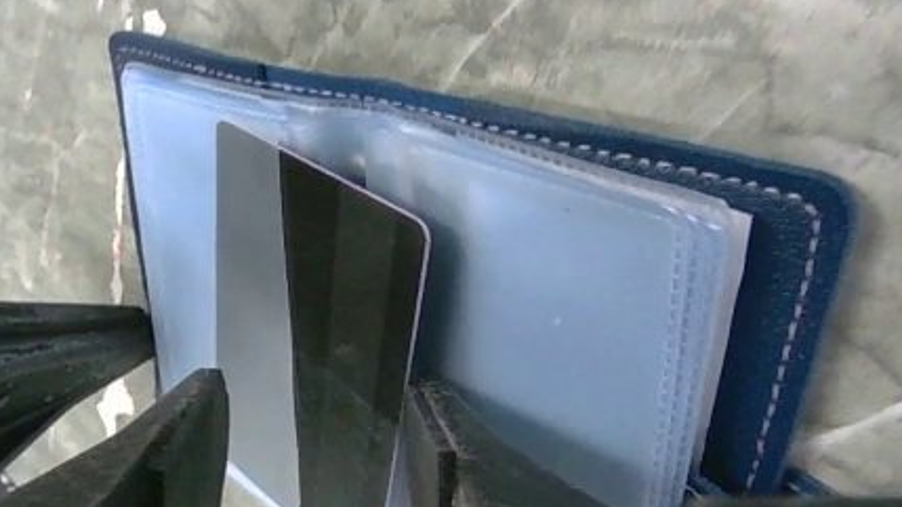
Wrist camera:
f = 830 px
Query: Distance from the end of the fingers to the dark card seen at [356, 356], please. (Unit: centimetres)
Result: The distance separating the dark card seen at [356, 356] from the fingertips is 0.6 centimetres.
